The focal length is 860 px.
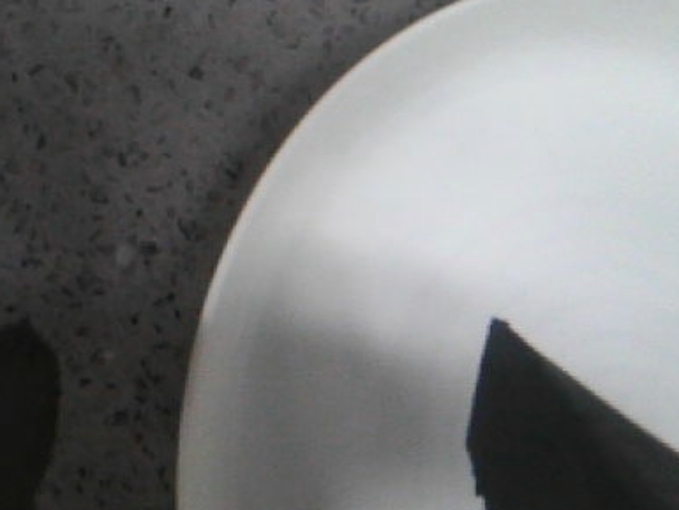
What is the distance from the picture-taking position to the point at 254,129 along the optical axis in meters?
0.17

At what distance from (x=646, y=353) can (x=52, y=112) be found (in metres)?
0.13

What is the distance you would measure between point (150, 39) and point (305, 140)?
0.04 meters

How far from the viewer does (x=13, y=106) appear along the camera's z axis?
0.502 ft

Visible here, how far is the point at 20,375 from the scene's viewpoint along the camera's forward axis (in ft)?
0.35

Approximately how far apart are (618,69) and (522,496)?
104 mm

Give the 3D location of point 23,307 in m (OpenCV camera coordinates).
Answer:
(-0.056, 0.009, 0.150)

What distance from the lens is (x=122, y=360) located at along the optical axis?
6.08 inches

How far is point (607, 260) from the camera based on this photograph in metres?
0.18

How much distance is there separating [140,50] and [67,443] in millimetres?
73

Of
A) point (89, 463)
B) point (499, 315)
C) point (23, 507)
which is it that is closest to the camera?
point (23, 507)

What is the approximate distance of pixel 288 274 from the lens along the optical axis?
14.9cm

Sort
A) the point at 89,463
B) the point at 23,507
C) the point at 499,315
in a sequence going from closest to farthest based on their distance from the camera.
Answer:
the point at 23,507
the point at 89,463
the point at 499,315

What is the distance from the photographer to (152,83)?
6.35 inches

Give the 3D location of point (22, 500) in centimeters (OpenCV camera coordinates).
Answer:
(-4.0, 3.1, 10.9)

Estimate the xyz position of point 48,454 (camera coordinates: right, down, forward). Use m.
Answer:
(-0.040, 0.027, 0.118)

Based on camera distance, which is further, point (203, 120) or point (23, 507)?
point (203, 120)

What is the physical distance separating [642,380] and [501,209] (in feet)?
0.15

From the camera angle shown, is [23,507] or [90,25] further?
[90,25]

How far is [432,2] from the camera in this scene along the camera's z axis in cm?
18.1

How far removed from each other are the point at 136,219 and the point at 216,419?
0.132ft

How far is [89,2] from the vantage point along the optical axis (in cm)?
15.9

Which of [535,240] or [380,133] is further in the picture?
[535,240]
